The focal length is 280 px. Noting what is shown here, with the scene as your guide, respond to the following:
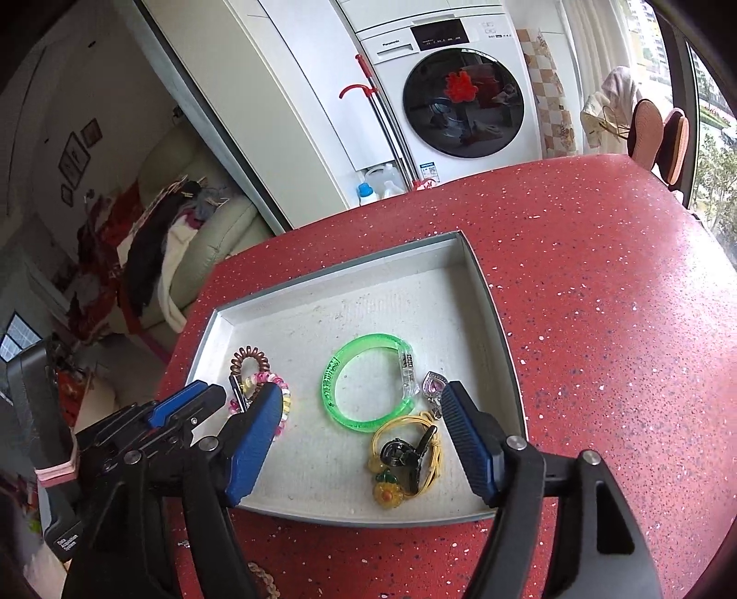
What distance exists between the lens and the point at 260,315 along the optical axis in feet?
1.029

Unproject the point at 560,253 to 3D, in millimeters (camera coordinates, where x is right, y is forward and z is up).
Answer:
(181, 206, 56)

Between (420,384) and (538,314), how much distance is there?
4.15 inches

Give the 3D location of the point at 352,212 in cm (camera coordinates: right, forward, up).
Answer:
(-1.2, 39.2, 14.8)

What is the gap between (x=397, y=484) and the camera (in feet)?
0.481

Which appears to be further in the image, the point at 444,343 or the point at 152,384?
the point at 152,384

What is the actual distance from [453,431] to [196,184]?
1379 mm

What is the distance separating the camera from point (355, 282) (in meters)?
0.272

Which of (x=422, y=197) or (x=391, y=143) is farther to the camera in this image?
(x=391, y=143)

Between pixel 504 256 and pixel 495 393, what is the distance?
0.131 meters

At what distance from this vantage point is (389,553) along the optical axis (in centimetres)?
12.8

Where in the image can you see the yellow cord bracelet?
(437,459)

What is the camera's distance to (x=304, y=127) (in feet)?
2.509

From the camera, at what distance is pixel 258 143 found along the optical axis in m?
0.814

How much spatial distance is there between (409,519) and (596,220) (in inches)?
12.44

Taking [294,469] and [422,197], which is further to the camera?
[422,197]

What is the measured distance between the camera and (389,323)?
0.237 metres

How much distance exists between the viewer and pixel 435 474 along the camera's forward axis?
0.478ft
